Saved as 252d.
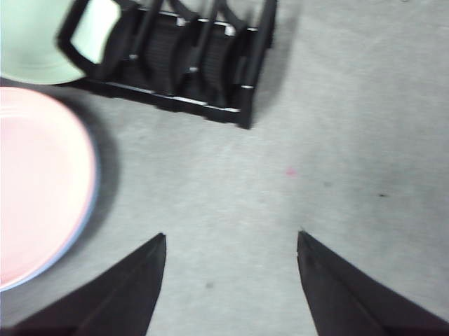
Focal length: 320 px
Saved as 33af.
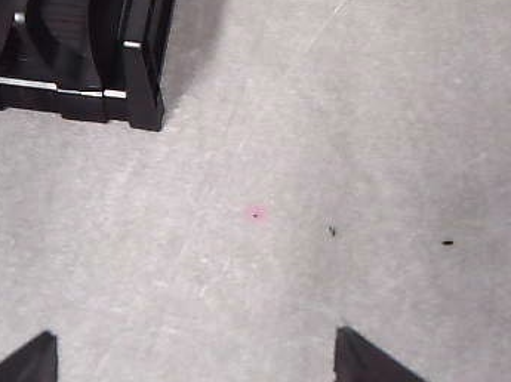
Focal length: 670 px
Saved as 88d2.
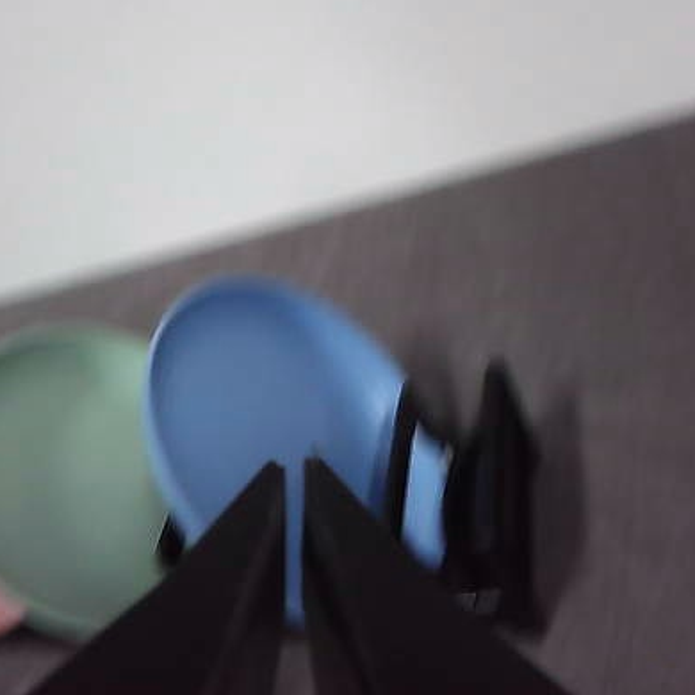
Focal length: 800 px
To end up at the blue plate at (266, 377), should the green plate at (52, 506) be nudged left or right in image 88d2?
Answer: right
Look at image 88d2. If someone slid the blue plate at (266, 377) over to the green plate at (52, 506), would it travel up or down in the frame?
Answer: down
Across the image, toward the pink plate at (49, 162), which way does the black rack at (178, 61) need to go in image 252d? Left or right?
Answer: left
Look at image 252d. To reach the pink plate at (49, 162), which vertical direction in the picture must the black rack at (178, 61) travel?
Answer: down
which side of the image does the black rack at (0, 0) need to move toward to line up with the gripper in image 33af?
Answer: right
